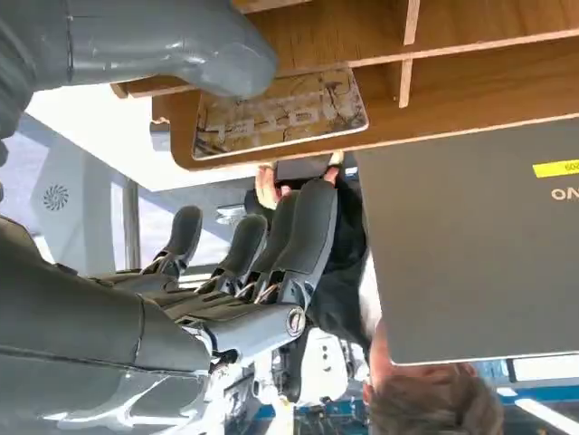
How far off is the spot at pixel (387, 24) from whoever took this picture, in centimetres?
The depth is 13.7 centimetres.
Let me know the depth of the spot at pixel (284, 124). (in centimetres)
I'd estimate 12.2 centimetres.
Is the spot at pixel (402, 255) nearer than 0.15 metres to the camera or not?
Nope
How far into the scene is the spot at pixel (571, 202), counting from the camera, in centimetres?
About 32.4 centimetres.
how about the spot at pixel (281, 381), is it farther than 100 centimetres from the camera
Yep
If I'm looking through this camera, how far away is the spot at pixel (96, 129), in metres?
About 0.411 metres from the camera.
